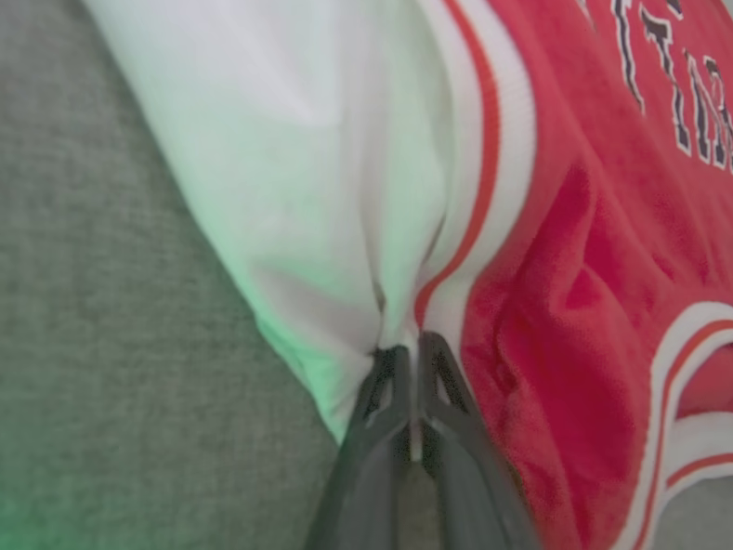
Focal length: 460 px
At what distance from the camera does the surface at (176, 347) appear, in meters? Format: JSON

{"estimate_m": 0.074}

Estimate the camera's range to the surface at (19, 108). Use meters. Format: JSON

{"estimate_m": 0.070}

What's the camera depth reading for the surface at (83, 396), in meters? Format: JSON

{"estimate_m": 0.067}

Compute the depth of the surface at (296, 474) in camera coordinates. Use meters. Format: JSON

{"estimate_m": 0.080}

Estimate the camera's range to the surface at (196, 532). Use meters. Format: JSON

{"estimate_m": 0.071}

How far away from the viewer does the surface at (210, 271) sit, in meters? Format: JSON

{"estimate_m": 0.078}

